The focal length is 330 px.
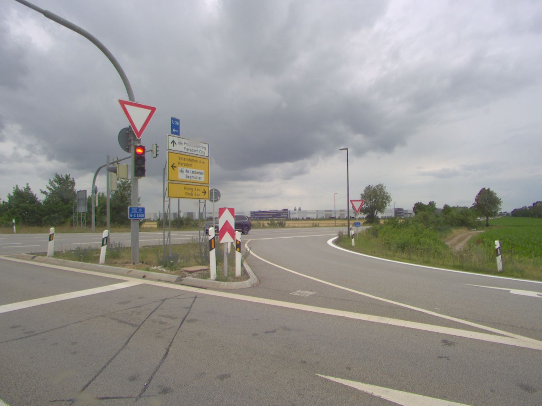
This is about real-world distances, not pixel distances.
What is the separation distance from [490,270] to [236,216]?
8441 mm

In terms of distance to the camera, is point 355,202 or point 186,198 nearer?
point 186,198

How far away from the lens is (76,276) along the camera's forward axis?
26.3 ft

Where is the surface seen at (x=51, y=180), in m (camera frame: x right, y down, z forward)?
(-26.42, -2.59, 40.57)

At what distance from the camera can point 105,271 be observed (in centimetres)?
874

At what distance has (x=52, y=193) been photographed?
40891 millimetres

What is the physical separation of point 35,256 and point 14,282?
4.82 m

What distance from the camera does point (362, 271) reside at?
31.0ft

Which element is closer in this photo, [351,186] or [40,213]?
[351,186]

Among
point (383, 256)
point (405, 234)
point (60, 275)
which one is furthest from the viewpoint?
point (405, 234)

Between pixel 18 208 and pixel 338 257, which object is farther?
pixel 18 208

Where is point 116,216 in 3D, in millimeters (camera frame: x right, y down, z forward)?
(-18351, 1558, 39826)

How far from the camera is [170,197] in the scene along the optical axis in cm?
1245

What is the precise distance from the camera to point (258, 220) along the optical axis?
58.6 m

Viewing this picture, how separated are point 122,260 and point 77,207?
112ft

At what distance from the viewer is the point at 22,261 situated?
10638 millimetres

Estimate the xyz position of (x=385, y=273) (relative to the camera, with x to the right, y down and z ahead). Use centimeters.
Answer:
(325, 192, 937)

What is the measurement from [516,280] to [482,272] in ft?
5.89

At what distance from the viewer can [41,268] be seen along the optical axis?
9.28 m

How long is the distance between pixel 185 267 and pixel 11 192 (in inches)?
1660

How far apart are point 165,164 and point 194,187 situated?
4.68 feet

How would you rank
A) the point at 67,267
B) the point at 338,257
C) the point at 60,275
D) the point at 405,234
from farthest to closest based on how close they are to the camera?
the point at 405,234 → the point at 338,257 → the point at 67,267 → the point at 60,275

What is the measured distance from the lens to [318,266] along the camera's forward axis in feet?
33.4
